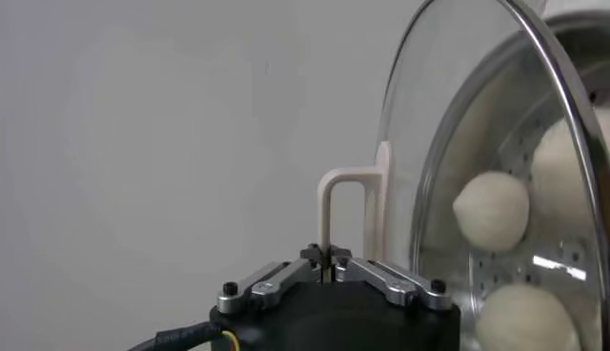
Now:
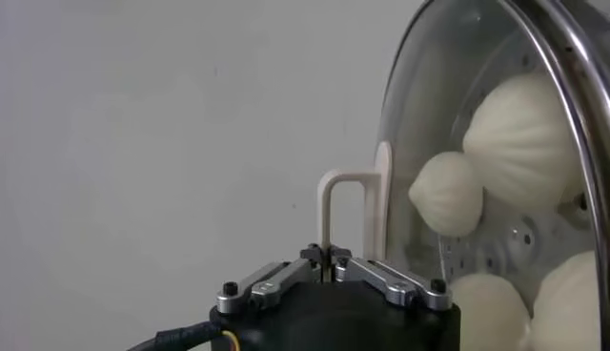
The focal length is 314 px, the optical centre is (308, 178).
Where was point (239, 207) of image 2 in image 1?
[266, 202]
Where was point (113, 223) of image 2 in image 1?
[141, 200]
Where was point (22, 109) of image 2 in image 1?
[77, 78]
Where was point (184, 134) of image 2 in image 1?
[226, 124]
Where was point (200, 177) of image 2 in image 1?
[234, 168]
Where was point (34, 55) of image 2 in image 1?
[99, 30]
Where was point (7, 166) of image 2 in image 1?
[51, 130]
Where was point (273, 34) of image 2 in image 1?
[326, 44]
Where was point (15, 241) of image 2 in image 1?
[44, 204]
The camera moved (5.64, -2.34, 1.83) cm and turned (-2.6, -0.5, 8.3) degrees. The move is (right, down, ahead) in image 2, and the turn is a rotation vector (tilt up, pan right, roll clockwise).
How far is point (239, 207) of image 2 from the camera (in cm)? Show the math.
Match in image 1: (266, 202)
Lens distortion: small
Without the rotation = (266, 202) rotated by (2.6, 0.5, -8.3) degrees = (272, 193)
Parallax in x = 272 − 239 = 33 px
Pixels from centre = 272 − 308 = -36 px
Depth = (focal length × move right − pixels from centre × move ahead) ÷ parallax = (314 × 5.64 − (-36) × 1.83) ÷ 33 = (1770.96 − (-65.88)) ÷ 33 = 1836.84 ÷ 33 = 55.7 cm
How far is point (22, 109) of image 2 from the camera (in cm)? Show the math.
Match in image 1: (77, 78)
Lens distortion: small
Without the rotation = (77, 78) rotated by (2.6, 0.5, -8.3) degrees = (65, 98)
Parallax in x = 65 − 22 = 43 px
Pixels from centre = 65 − 308 = -243 px
Depth = (focal length × move right − pixels from centre × move ahead) ÷ parallax = (314 × 5.64 − (-243) × 1.83) ÷ 43 = (1770.96 − (-444.69)) ÷ 43 = 2215.65 ÷ 43 = 51.5 cm
